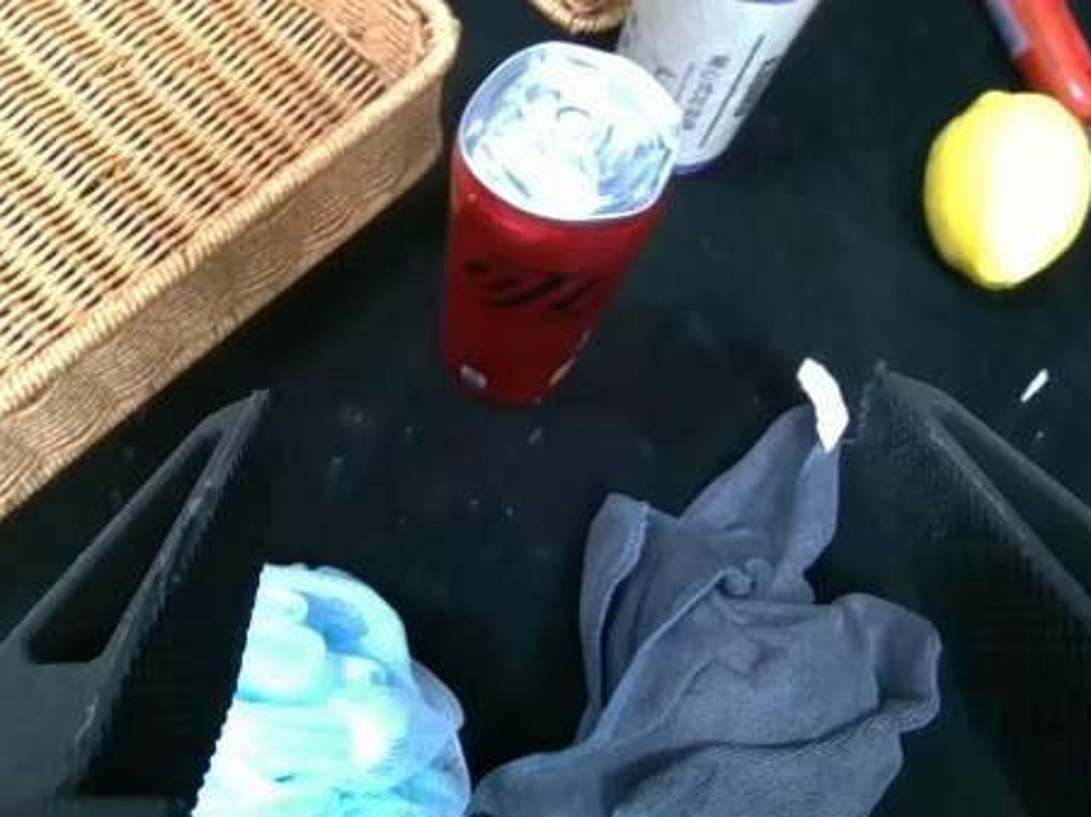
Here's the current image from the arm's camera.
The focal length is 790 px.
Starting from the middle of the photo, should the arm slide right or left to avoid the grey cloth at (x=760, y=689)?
Left
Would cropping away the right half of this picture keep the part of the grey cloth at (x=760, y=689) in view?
No
